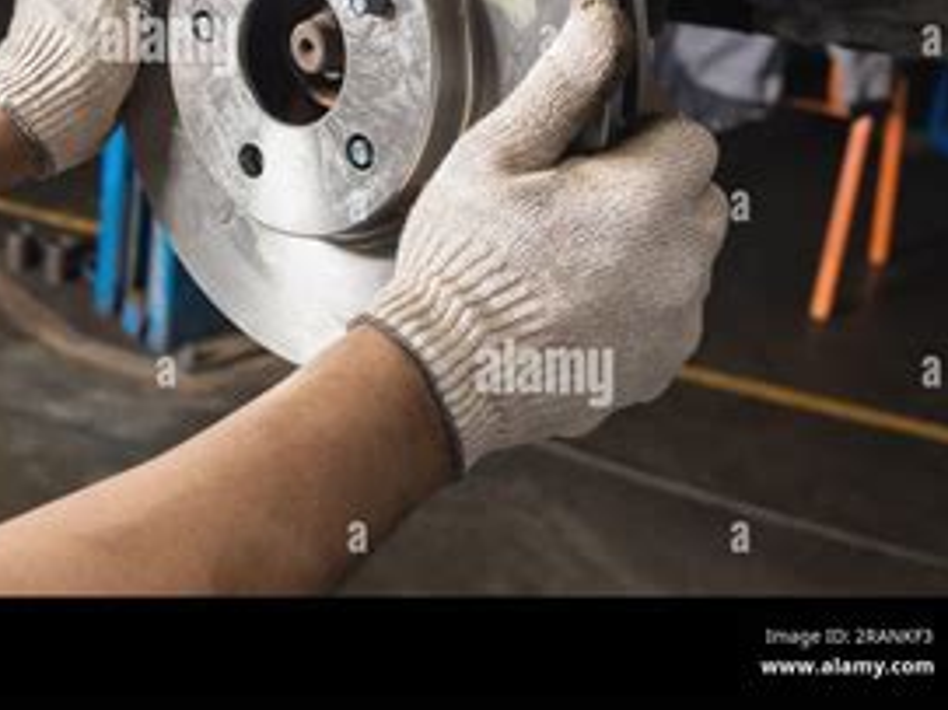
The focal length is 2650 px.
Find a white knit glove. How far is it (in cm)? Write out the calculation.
Location: (557, 257)
Edges: (463, 470), (631, 36)
Apparent span = sqrt((631 - 463)^2 + (470 - 36)^2) = 465 px
Actual span: about 18.9 cm
Distance = focal length * actual span / apparent span = 2650 * 18.9 / 465 = 107.7 cm
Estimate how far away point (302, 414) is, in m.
1.03
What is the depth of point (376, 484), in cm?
103.5
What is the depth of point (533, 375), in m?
1.07
